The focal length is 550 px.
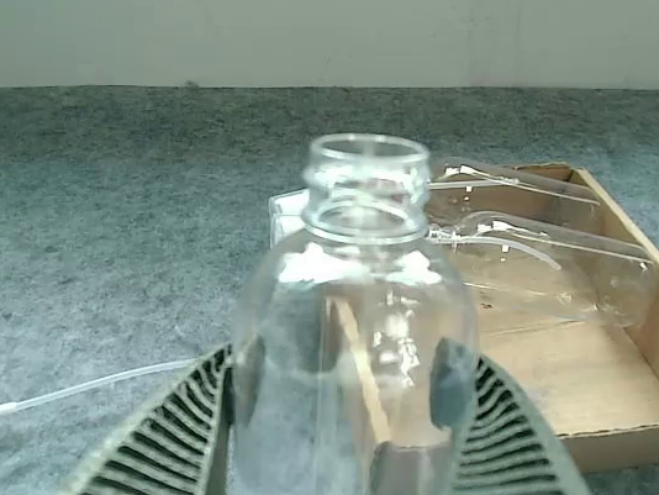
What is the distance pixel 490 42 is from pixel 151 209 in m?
0.304

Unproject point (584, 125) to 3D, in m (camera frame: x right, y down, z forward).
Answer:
(0.201, -0.096, 0.440)

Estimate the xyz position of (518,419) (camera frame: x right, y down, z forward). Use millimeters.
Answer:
(34, 31, 101)

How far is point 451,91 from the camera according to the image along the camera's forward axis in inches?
18.45

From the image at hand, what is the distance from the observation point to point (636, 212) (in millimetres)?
358

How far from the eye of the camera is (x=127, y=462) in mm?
90

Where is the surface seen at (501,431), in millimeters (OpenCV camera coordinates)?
(31, 33, 100)

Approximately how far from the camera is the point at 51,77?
431mm

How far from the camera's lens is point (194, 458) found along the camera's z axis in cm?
9.4

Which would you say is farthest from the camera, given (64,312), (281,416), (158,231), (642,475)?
(158,231)

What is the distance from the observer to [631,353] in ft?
0.886

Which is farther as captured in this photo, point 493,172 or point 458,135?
point 458,135

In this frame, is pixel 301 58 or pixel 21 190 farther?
pixel 301 58

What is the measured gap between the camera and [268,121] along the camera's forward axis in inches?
16.38

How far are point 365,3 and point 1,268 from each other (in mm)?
309

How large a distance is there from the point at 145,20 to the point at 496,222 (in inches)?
12.17

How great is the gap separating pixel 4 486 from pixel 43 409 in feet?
0.107

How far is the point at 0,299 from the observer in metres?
0.271

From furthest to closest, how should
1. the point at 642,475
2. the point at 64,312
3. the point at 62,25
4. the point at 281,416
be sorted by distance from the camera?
1. the point at 62,25
2. the point at 64,312
3. the point at 642,475
4. the point at 281,416

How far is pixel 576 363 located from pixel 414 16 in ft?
0.962

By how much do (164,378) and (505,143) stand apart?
0.295 meters

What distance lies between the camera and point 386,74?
0.462 m

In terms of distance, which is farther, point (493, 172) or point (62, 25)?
point (62, 25)
